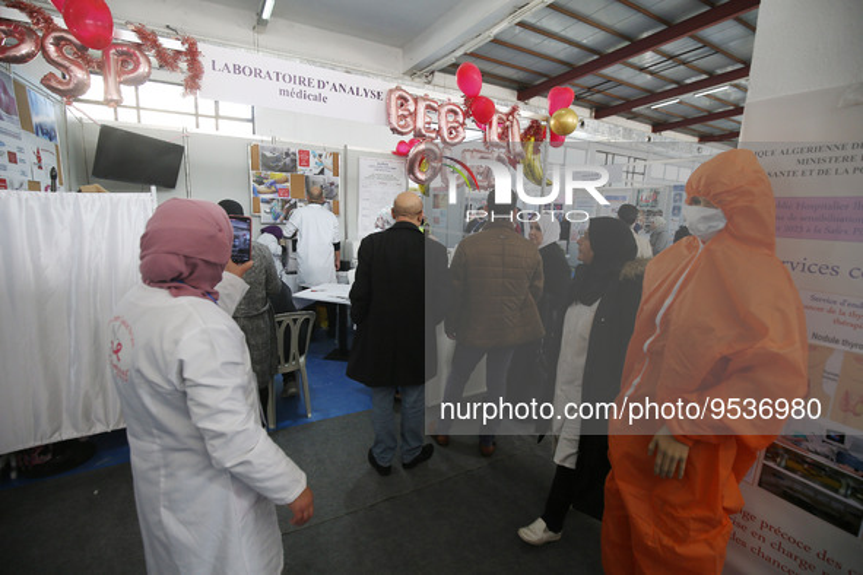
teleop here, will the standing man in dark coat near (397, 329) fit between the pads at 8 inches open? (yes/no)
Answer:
No
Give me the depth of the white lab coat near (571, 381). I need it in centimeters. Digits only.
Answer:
227.0
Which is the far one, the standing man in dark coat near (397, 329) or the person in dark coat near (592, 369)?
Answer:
standing man in dark coat
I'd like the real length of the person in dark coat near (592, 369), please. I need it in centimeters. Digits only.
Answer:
143.7
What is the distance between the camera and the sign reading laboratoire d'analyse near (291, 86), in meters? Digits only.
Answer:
3.927
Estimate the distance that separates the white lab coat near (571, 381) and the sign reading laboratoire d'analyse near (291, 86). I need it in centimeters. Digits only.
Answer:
314.1
